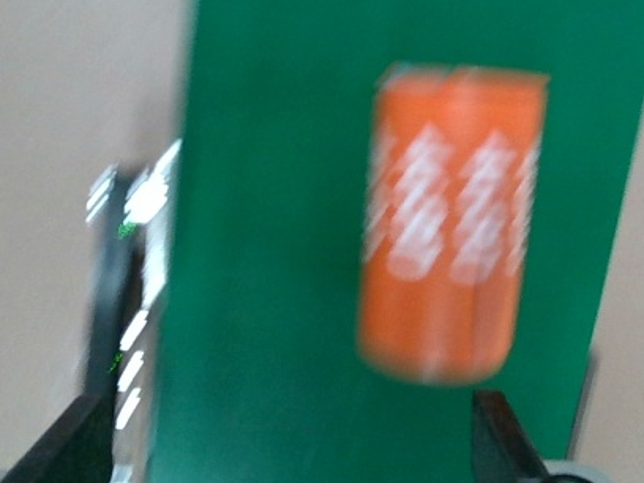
Q: gripper-frame offset to the orange cylinder seen at (x=455, y=240) (cm)? Number only. Use signs: + is left and up and forward.
A: [-4.6, +4.2, +1.8]
